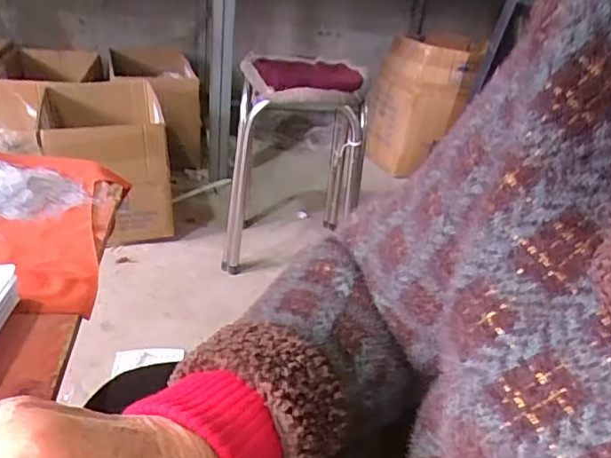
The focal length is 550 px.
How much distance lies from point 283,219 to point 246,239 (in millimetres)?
167

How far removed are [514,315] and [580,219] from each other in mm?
37

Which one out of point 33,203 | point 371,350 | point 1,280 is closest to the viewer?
point 371,350

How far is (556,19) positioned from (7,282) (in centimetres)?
31.8

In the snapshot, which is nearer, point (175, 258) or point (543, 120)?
point (543, 120)

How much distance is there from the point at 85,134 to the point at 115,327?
16.87 inches

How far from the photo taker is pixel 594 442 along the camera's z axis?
165 millimetres

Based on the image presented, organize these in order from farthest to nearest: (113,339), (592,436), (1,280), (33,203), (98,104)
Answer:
(98,104) → (113,339) → (33,203) → (1,280) → (592,436)

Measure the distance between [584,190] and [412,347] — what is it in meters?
0.15

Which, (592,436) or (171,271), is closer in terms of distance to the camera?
(592,436)

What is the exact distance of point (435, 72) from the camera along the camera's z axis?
1843mm

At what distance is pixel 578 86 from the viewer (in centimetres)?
16.9

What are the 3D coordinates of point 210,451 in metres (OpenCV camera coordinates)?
(-0.035, 0.083, 0.203)

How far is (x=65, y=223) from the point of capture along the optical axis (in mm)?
454

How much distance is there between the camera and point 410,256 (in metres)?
0.27

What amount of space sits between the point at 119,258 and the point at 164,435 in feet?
3.98

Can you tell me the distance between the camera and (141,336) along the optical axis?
3.615ft

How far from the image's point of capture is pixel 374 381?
0.966ft

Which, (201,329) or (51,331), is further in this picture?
(201,329)

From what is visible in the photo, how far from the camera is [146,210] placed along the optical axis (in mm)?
1329

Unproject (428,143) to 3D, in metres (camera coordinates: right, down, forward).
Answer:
(0.426, -0.297, 1.908)

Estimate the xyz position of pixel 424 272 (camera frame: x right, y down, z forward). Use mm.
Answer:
(58, 21, 266)

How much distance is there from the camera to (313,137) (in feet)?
6.64
